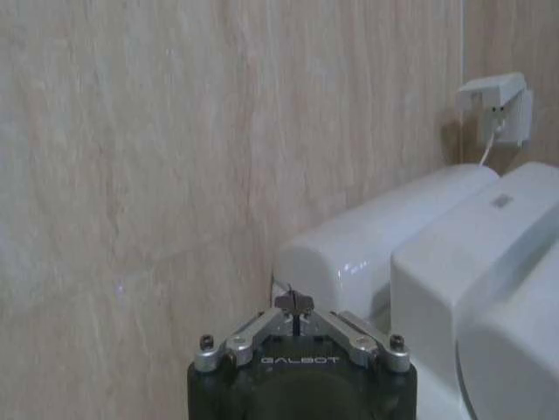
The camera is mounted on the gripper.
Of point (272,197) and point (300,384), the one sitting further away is point (272,197).
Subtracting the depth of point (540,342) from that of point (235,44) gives 19.7 centimeters.
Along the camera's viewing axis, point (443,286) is 24.1 centimeters out.
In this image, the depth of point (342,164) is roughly 53.1 centimeters.
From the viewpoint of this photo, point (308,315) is 15.7 centimeters away.
